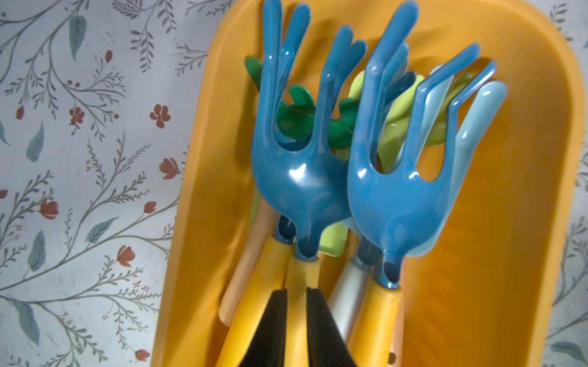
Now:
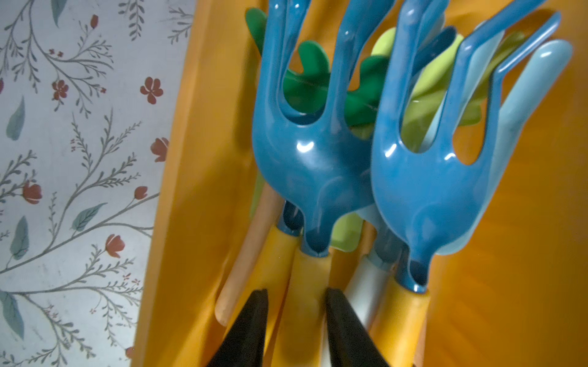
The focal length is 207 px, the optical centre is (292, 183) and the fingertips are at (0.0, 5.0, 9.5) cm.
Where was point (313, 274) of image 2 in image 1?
[304, 277]
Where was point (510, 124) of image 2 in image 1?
[465, 146]
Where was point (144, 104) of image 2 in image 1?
[153, 128]
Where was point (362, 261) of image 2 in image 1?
[347, 263]
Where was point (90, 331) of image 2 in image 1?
[102, 336]
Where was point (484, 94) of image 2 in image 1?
[444, 121]
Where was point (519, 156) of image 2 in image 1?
[473, 172]
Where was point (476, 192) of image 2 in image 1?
[439, 203]
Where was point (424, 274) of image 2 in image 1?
[397, 273]
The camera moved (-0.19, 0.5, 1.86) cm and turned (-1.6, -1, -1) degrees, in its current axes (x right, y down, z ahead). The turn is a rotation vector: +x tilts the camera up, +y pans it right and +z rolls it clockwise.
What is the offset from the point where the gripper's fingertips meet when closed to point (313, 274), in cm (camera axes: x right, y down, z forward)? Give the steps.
Match in image 1: (304, 277)
Lens distortion: small
Without the rotation = (304, 277) rotated by (1.6, 1, 1) degrees = (306, 270)
Parallax in x = 306 − 313 = -7 px, too small to triangulate
Depth ≈ 9.2 cm
Right of the camera ≈ 0.9 cm
Down from the camera ≈ 3.8 cm
Offset = (right, down, depth) − fingertips = (0.9, 3.8, 9.2) − (0.0, 5.0, 9.5) = (0.9, -1.2, -0.3) cm
Would the fingertips close on that exact spot? maybe
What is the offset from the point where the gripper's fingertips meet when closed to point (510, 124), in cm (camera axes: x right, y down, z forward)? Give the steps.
Match in image 1: (465, 146)
Lens distortion: small
Without the rotation = (465, 146) rotated by (1.6, 1, 1) degrees = (473, 143)
Parallax in x = 473 − 510 = -37 px
Pixels from centre = 473 − 292 = 181 px
Depth = (focal length × move right − pixels from centre × move ahead) / parallax = (207 × (-0.19) − 181 × 1.86) / (-37) = (-39.33 − 336.66) / (-37) = -375.99 / (-37) = 10.2 cm
Right of the camera ≈ 10.8 cm
Down from the camera ≈ -2.7 cm
Offset = (right, down, depth) − fingertips = (10.8, -2.7, 10.2) − (0.0, 5.0, 9.5) = (10.8, -7.7, 0.7) cm
Would the fingertips close on that exact spot? no
